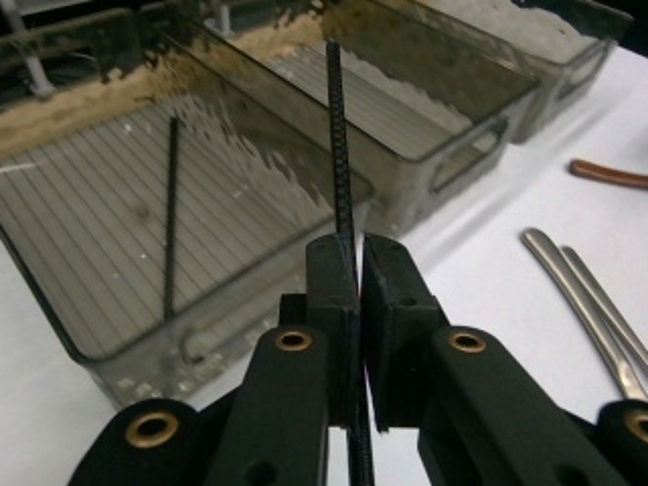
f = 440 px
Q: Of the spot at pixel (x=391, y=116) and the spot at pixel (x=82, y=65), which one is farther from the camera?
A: The spot at pixel (x=391, y=116)
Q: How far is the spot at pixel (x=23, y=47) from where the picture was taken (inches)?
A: 11.7 inches
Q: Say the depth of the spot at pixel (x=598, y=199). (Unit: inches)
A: 14.0 inches
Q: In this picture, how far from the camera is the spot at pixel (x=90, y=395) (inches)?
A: 8.7 inches
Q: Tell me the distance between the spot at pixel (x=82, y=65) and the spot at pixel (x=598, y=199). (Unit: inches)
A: 16.5 inches
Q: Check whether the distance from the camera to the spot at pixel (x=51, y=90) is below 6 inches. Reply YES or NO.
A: NO
